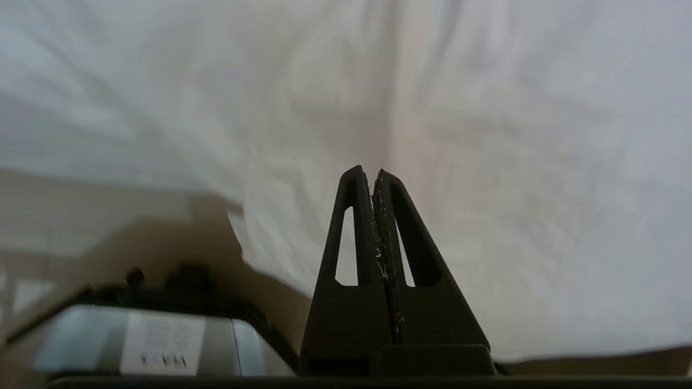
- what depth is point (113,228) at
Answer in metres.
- 0.660 meters
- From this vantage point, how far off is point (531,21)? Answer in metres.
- 0.148 meters
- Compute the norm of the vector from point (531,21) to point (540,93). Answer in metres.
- 0.031 meters
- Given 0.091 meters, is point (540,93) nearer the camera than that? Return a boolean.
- false
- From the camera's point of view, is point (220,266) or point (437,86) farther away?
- point (220,266)
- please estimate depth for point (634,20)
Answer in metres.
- 0.150 meters
